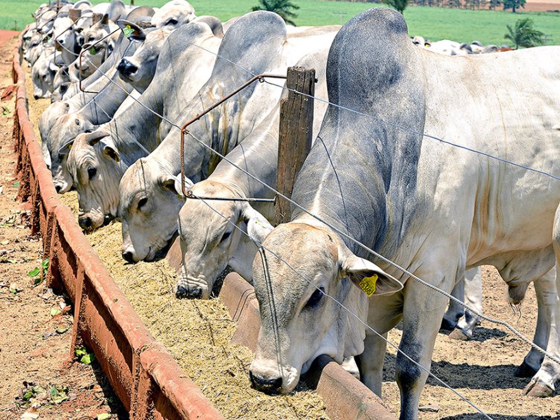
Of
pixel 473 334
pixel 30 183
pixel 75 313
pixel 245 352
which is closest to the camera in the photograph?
pixel 245 352

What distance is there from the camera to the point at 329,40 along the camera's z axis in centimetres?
750

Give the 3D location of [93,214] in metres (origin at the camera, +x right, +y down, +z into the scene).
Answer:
(-1.84, 0.05, 8.31)

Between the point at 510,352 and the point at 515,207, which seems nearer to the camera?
the point at 515,207

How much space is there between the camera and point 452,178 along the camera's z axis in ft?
16.1

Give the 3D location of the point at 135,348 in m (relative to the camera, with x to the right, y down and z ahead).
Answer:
(-0.76, 0.73, 4.44)

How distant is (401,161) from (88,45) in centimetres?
912

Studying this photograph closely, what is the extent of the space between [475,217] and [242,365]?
1759 millimetres

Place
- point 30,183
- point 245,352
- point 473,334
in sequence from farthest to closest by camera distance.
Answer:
point 30,183, point 473,334, point 245,352

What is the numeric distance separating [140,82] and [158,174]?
284cm

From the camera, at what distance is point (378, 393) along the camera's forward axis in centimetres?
568

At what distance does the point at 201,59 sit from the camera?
8.28 metres

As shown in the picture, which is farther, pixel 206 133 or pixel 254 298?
pixel 206 133

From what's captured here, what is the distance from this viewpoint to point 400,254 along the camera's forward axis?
4883 mm

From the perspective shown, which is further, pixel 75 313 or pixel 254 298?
pixel 75 313

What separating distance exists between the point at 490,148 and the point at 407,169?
647 mm

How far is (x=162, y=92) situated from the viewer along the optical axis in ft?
27.5

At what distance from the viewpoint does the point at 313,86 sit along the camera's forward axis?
5.08 metres

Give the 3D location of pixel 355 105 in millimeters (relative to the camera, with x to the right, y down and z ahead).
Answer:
(439, -611, 4930)

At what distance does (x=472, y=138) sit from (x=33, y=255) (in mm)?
5189

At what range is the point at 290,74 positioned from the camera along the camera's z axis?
16.7ft

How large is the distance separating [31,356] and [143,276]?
3.26 ft

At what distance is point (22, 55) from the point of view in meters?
26.6
